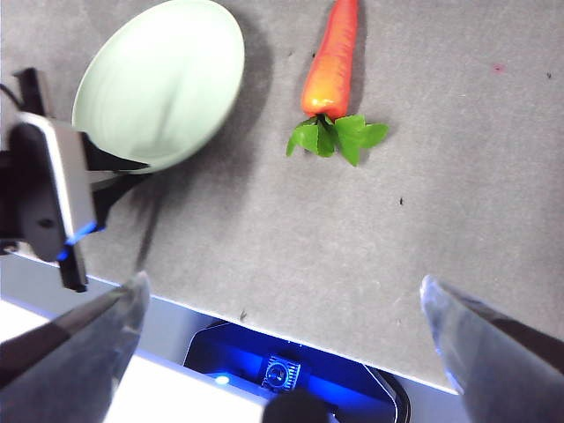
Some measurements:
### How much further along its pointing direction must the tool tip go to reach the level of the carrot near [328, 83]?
22.4 cm more.

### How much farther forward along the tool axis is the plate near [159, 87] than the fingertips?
Approximately 32.5 cm.

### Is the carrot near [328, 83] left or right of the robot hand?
Right, I think.

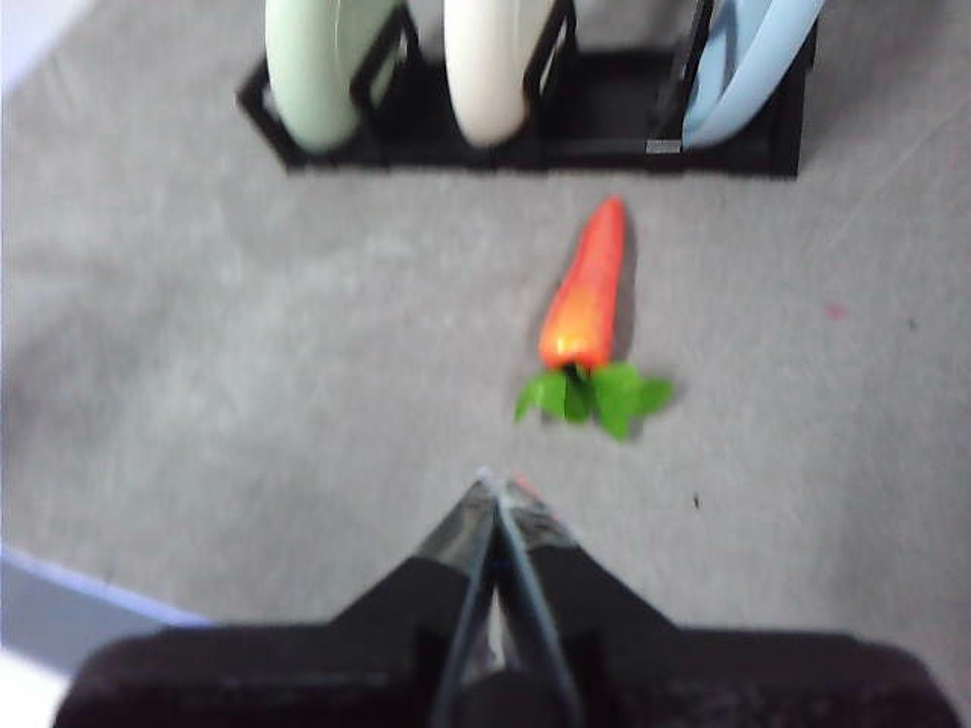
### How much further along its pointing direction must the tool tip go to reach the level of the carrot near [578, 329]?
23.7 cm more.

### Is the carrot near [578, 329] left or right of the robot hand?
Right, I think.

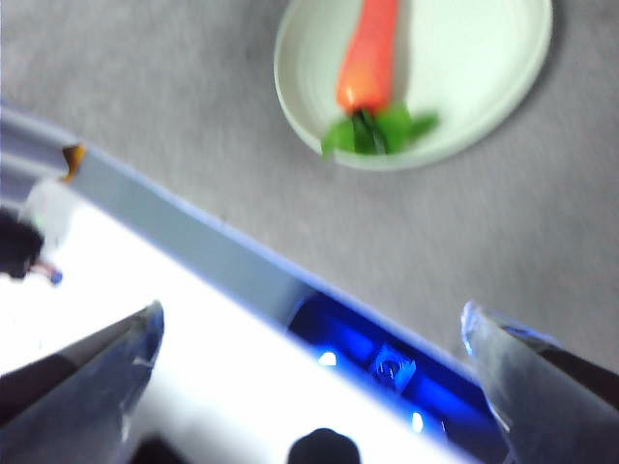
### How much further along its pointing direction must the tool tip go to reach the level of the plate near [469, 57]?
22.4 cm more.

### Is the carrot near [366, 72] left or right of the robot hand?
Right, I think.

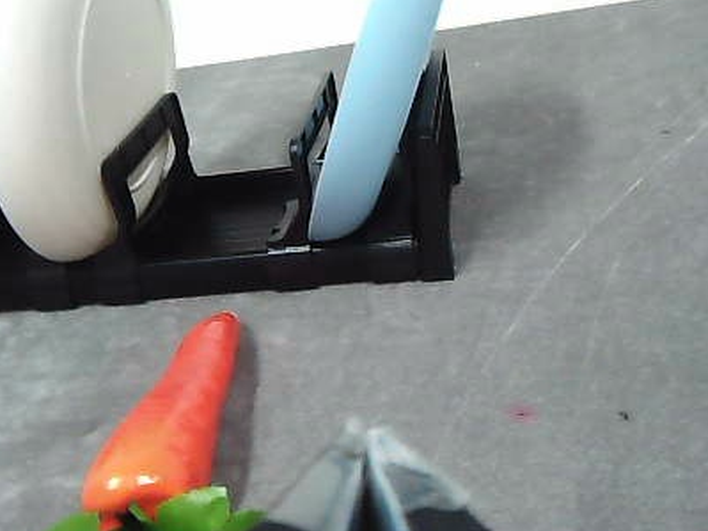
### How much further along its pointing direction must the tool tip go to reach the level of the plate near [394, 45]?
20.4 cm more.

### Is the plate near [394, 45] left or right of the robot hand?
Right, I think.

